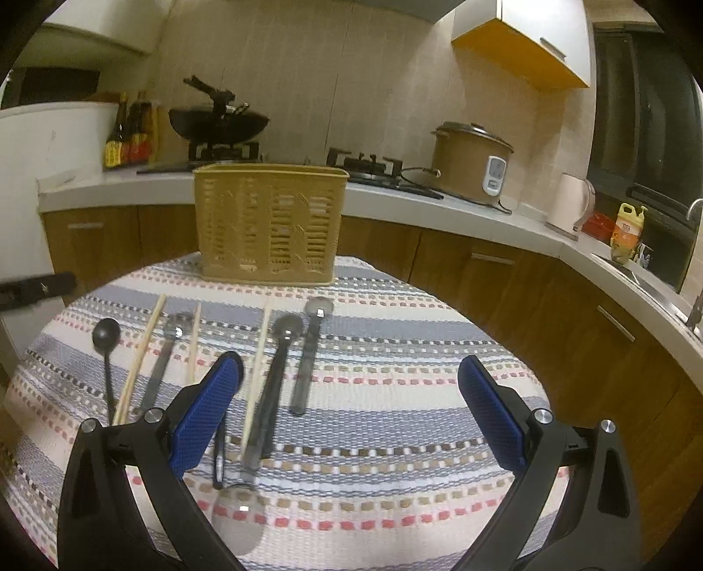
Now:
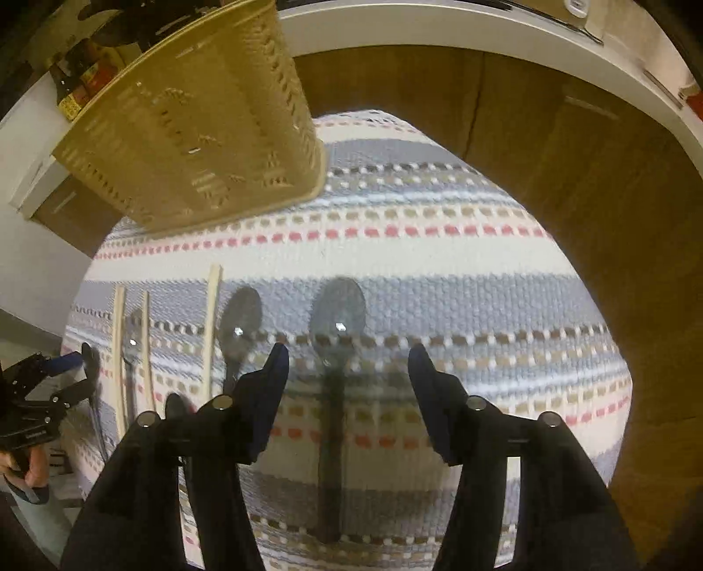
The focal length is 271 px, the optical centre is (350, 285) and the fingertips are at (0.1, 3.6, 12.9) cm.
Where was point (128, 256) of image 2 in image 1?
[176, 283]
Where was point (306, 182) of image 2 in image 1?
[328, 276]
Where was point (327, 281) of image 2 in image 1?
[341, 317]
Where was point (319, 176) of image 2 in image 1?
[332, 277]
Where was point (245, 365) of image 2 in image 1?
[291, 346]
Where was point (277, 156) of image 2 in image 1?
[323, 254]
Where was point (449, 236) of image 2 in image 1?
[402, 306]
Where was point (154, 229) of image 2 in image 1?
[209, 274]
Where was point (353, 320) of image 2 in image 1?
[358, 332]
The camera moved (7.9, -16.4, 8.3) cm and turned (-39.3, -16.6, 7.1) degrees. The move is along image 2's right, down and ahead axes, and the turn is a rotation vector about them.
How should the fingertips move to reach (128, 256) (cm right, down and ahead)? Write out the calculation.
Match in image 1: (176, 283)
Lens distortion: too large to triangulate
Estimated depth ≈ 21.2 cm
Right of the camera ≈ -23.2 cm
Down from the camera ≈ -3.1 cm
From the fingertips = (right, down, depth) − fingertips = (-23.2, -3.1, 21.2) − (0.1, 3.6, 12.9) = (-23.3, -6.7, 8.3) cm
Between the fingers? no
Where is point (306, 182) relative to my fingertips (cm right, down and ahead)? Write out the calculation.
Match in image 1: (328, 276)
Lens distortion: small
Without the rotation = (328, 276) rotated by (39.3, 16.6, -7.1) degrees = (401, 42)
Parallax in y = 42 − 182 = -140 px
Pixels from centre = 42 − 285 = -243 px
Depth = (focal length × move down − pixels from centre × move ahead) ÷ parallax = (271 × (-16.4) − (-243) × 8.3) ÷ (-140) = (-4444.4 − (-2016.9)) ÷ (-140) = -2427.5 ÷ (-140) = 17.3 cm
Right of the camera ≈ -2.9 cm
Down from the camera ≈ -7.0 cm
From the fingertips = (right, down, depth) − fingertips = (-2.9, -7.0, 17.3) − (0.1, 3.6, 12.9) = (-3.0, -10.6, 4.4) cm
Between the fingers? no
